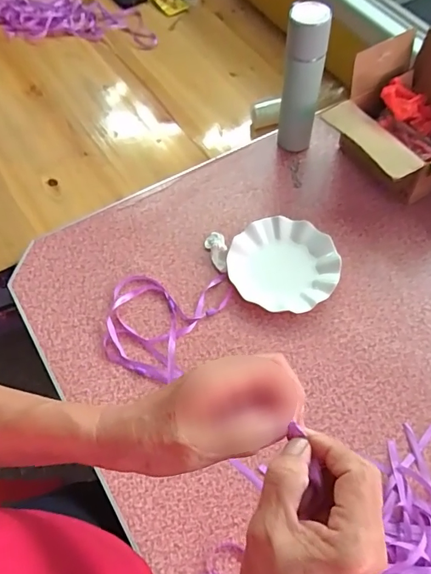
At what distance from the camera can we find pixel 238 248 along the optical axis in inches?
29.55

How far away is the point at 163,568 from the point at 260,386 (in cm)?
38.7

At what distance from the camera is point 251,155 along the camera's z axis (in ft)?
2.906

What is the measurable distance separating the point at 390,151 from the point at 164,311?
0.447m

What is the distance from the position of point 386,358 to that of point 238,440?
1.534 feet

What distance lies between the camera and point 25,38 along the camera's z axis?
119.0 cm

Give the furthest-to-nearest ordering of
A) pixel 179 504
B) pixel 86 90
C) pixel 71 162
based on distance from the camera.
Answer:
1. pixel 86 90
2. pixel 71 162
3. pixel 179 504

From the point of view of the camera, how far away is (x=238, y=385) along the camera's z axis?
0.900 ft

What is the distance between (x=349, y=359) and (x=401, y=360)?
0.079 meters

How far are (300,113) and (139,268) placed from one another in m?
0.404

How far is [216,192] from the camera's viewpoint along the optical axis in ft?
2.784

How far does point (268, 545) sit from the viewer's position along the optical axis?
227mm

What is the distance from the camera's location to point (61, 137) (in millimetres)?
1002

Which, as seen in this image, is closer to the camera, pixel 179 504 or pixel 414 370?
pixel 179 504

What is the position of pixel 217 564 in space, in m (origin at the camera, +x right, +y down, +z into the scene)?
(0.003, 0.350, 0.518)

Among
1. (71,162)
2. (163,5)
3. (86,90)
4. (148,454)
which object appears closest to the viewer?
(148,454)

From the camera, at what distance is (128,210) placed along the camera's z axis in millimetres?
835

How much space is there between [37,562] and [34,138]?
94.0 centimetres

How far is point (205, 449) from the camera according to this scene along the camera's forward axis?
0.839 ft

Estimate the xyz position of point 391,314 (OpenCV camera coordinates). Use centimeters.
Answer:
(28.7, 4.6, 69.5)

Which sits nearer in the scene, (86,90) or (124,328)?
(124,328)

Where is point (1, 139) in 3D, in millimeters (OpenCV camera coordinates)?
(-448, -305, 974)

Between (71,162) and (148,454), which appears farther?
(71,162)
